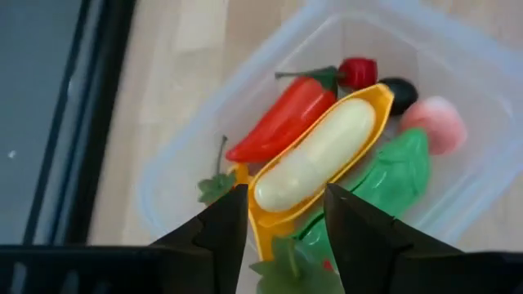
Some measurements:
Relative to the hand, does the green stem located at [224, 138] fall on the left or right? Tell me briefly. Left, that's it.
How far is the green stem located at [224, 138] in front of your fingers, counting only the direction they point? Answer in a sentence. It's 8.6 cm.
